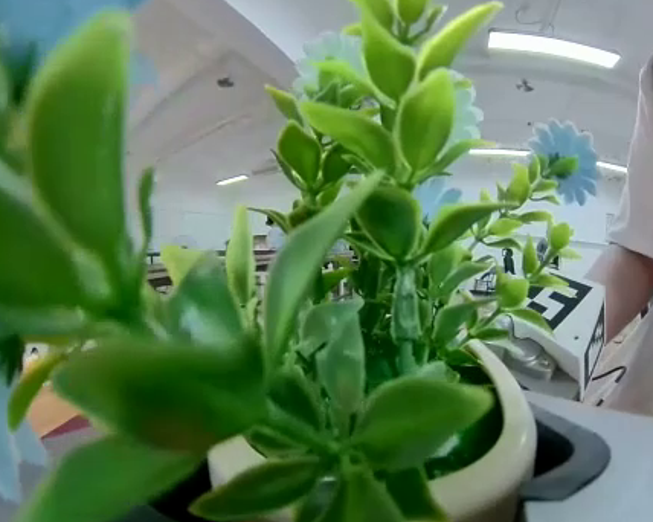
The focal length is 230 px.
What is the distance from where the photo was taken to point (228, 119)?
139.55 inches

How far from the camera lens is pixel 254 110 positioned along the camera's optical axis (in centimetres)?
335.7

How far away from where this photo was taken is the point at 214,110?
3.30 m

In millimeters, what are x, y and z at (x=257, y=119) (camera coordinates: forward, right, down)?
(3588, -1197, -2332)

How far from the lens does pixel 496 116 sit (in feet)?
9.30

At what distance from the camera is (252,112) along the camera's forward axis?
3403 millimetres

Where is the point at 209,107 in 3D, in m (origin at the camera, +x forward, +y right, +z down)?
(3.225, -1.877, -2.394)

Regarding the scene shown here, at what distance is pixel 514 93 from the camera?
2.28 metres

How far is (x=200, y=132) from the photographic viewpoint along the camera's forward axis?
3798mm

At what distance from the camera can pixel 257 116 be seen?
3513mm

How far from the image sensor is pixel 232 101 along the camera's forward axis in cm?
313.4
